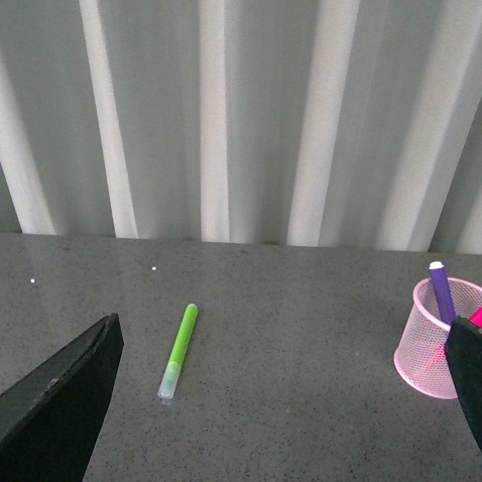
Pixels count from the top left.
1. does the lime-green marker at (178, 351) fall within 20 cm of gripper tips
nope
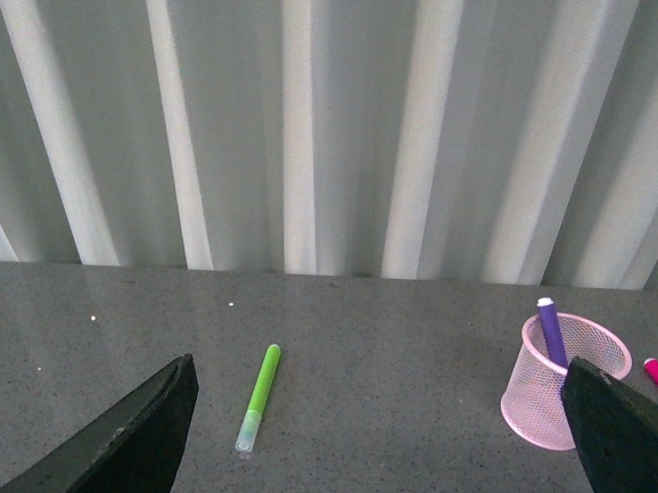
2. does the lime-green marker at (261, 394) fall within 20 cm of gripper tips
nope
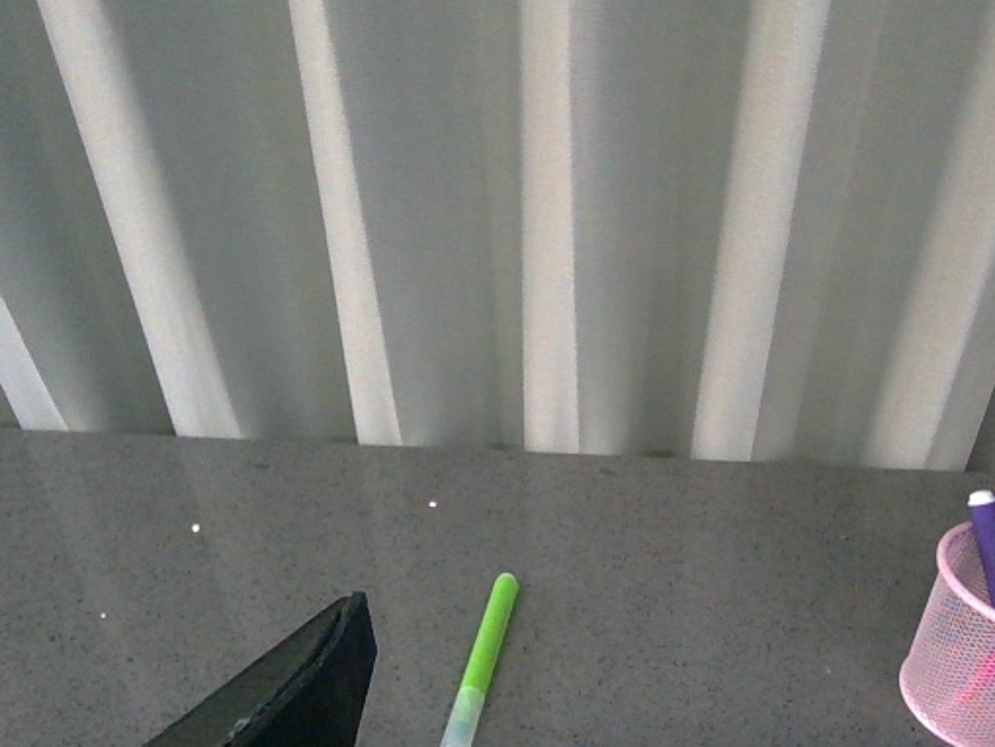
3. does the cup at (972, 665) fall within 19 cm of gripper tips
nope
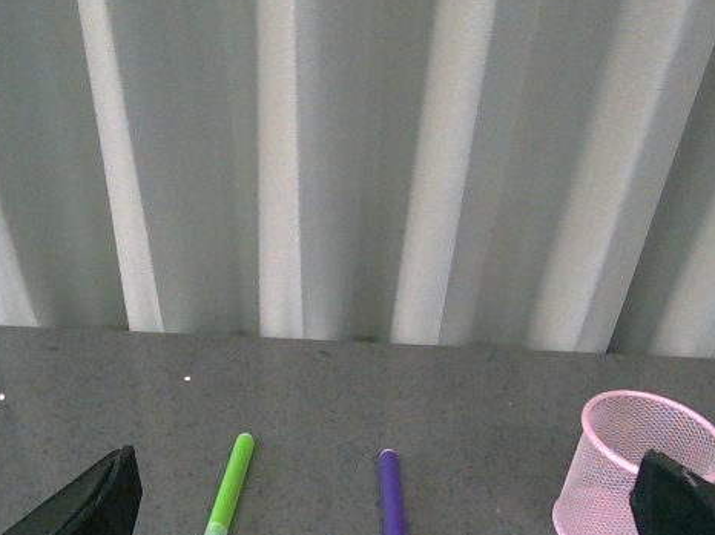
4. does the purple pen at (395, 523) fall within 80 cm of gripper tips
yep
